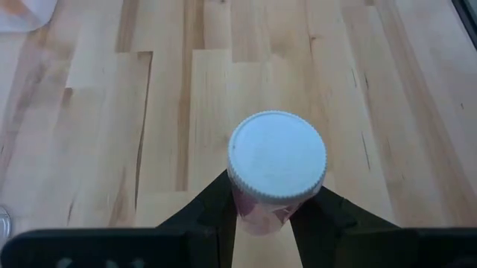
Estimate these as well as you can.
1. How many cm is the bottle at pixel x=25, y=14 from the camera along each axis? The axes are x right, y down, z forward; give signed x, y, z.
(-25.0, -14.2, 27.9)
